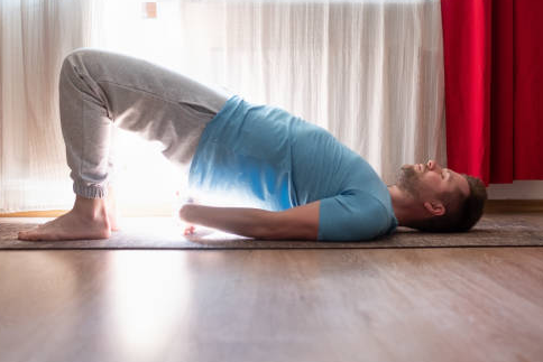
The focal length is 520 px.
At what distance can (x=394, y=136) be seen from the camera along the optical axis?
101 inches

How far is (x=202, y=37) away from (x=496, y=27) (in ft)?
4.64

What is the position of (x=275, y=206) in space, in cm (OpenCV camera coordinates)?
(1, 9, 174)

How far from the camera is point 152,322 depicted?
2.78 ft

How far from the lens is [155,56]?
2446 mm

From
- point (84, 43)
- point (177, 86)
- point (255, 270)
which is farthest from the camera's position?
point (84, 43)

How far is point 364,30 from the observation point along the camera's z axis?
8.31 ft

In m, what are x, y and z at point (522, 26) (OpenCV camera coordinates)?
(1.20, -0.74, 2.54)

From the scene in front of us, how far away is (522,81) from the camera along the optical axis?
8.34ft

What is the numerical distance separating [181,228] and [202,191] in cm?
31

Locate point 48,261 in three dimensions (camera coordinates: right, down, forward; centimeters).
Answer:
(-58, 21, 135)

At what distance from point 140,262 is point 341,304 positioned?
2.02 ft

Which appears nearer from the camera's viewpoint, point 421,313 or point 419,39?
point 421,313

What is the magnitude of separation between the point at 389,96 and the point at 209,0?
3.25 feet

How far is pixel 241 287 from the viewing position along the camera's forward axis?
1.09 m

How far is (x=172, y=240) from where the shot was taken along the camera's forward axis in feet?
5.56

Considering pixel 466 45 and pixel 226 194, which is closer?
pixel 226 194

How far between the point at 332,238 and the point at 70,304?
860 millimetres

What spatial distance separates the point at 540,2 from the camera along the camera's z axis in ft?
8.30

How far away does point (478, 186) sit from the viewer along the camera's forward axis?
1.79 meters

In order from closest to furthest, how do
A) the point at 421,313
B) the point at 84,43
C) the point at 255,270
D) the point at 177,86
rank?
1. the point at 421,313
2. the point at 255,270
3. the point at 177,86
4. the point at 84,43

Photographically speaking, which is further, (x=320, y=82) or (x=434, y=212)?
(x=320, y=82)

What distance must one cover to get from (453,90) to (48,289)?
6.94 feet
